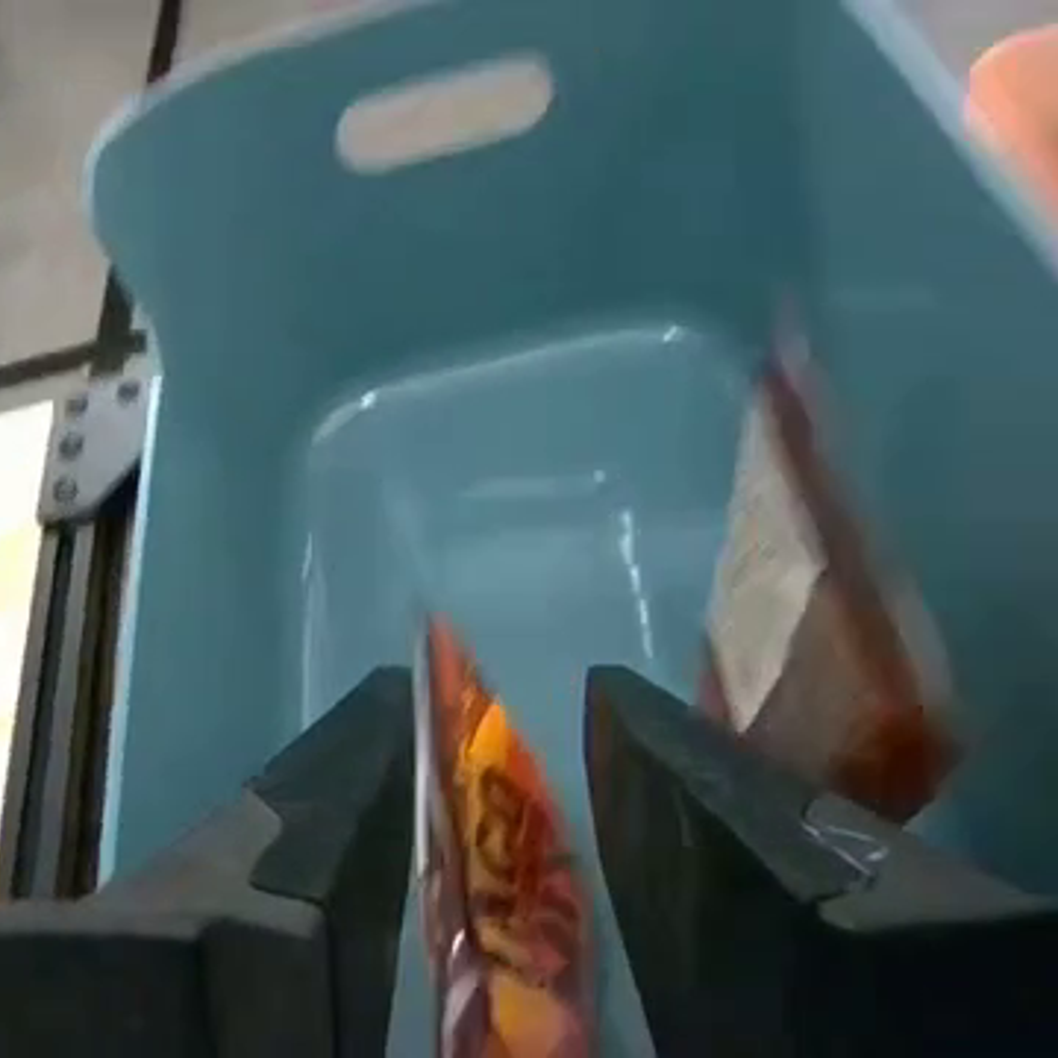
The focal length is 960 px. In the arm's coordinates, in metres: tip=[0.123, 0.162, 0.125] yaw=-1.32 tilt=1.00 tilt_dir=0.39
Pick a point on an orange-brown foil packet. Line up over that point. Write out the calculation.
Orange-brown foil packet: pixel (489, 853)
Going straight down, the gripper lands at: (530, 795)
Error right in the image ≈ -0.006 m
Error up in the image ≈ -0.009 m
Image right, in the arm's axes = (cos(yaw), sin(yaw)) = (cos(-1.32), sin(-1.32)) = (0.248, -0.969)
Image up, in the arm's axes = (-sin(yaw), cos(yaw)) = (0.969, 0.248)
Move = error right · image right + error up · image up = -0.006 · (0.248, -0.969) + (-0.009) · (0.969, 0.248) = (-0.010, 0.004) m
Goal = tip + move = (0.123, 0.162) + (-0.010, 0.004) = (0.113, 0.166) m
Distance to move = √((-0.010)² + 0.004²) = 0.011 m
Lined up to begin with (within 0.02 m)? 0.011 < 0.02, so yes
